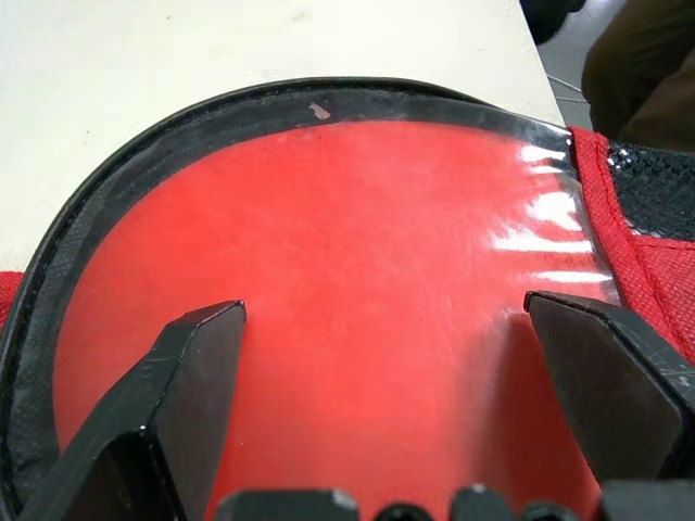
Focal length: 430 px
Q: How far does the camera sit from the spot at pixel (378, 411)?
A: 0.099 meters
Q: How far does the camera sit from the spot at pixel (133, 312)?
A: 0.106 meters
Q: How far does the camera sit from the spot at pixel (34, 470)?
A: 0.085 meters
Q: How far does the camera sit from the spot at pixel (421, 397)?
A: 0.101 meters
Q: How far does the camera sit from the spot at pixel (287, 455)?
A: 0.094 meters
Q: How far does the camera sit from the spot at pixel (209, 343)?
A: 0.082 meters
Q: The spot at pixel (421, 397) to the spot at pixel (209, 343), how far?
A: 0.051 meters
